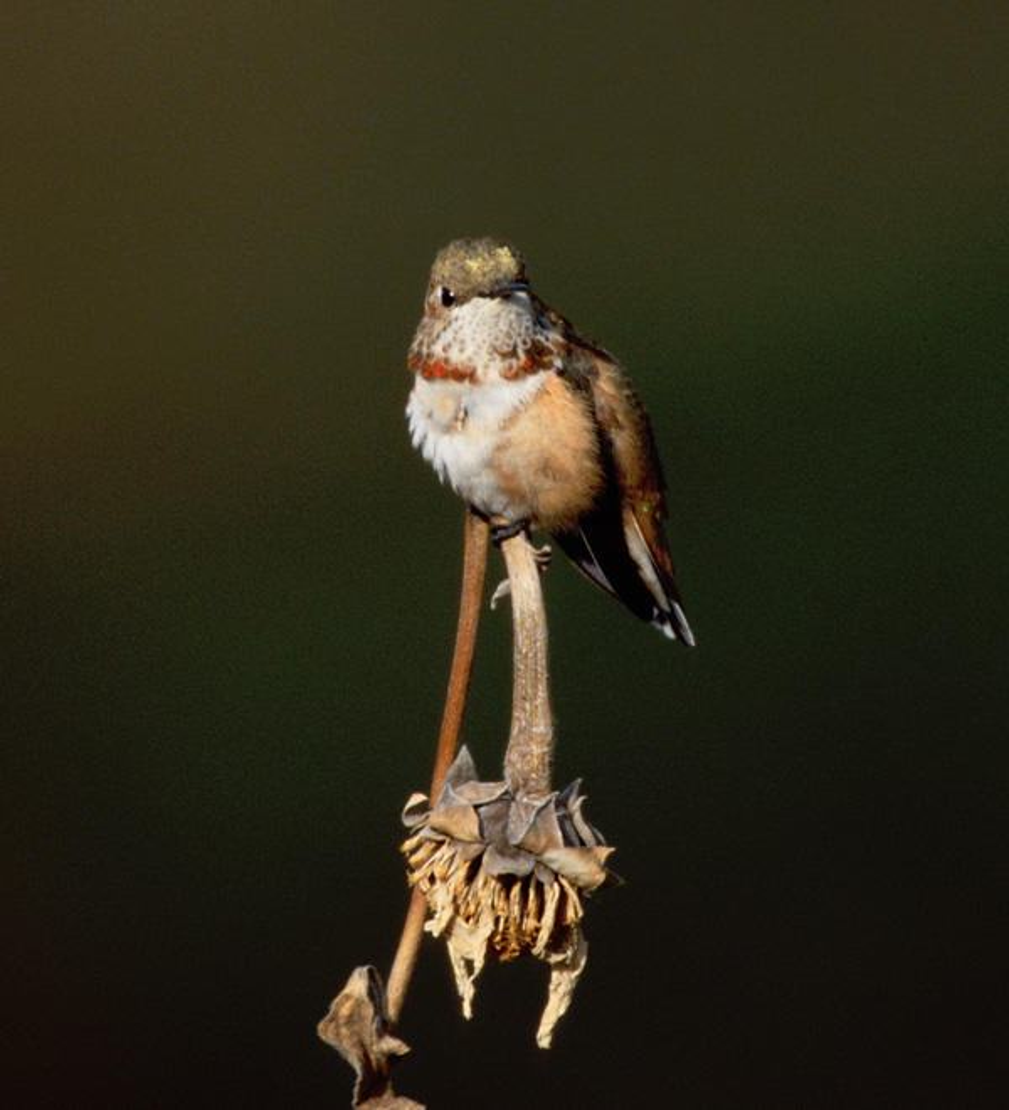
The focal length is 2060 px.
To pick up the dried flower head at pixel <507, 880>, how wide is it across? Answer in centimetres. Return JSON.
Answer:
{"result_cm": 2.9}
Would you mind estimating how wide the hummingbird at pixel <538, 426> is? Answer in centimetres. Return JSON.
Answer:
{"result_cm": 3.2}
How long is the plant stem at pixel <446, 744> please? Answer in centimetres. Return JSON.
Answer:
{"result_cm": 7.1}
